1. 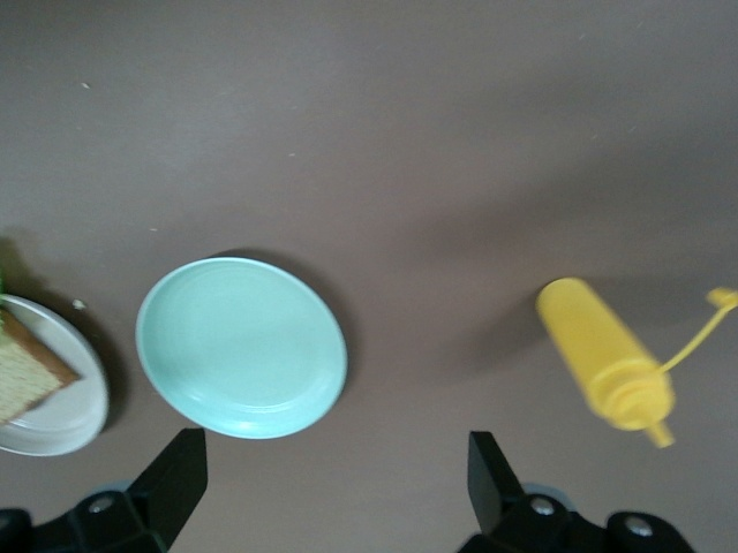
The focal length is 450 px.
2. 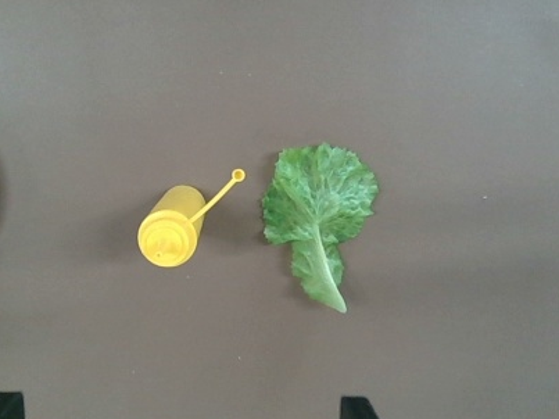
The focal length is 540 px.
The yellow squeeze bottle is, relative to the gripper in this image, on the left.
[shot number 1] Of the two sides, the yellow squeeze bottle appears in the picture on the right.
